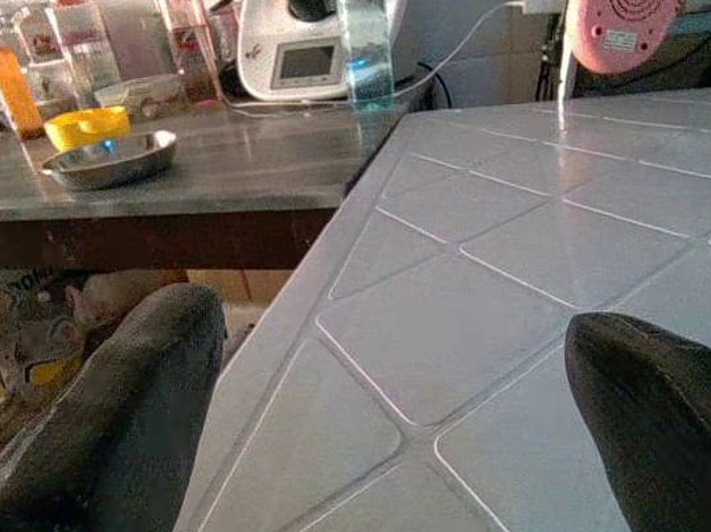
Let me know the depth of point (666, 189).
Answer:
38.5 centimetres
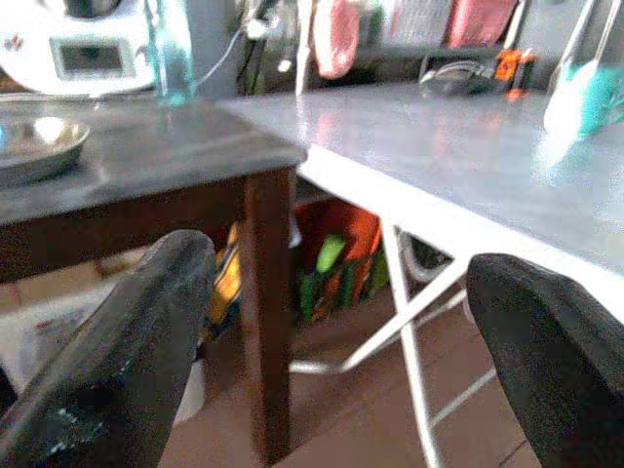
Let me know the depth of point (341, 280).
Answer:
115.7 centimetres
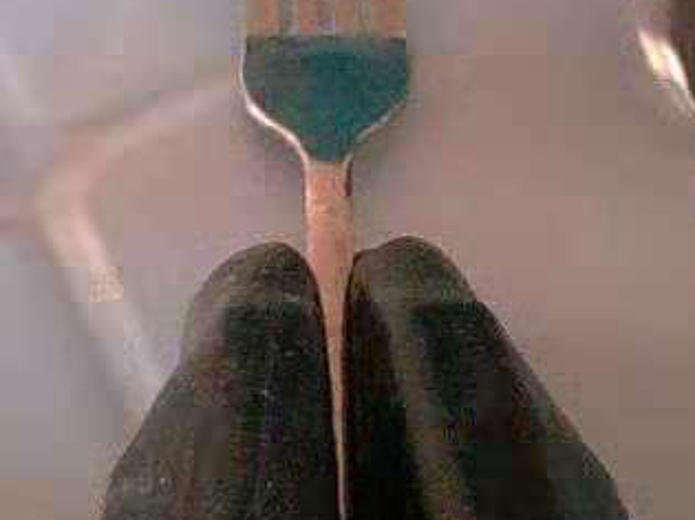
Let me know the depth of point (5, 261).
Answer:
10.9 centimetres
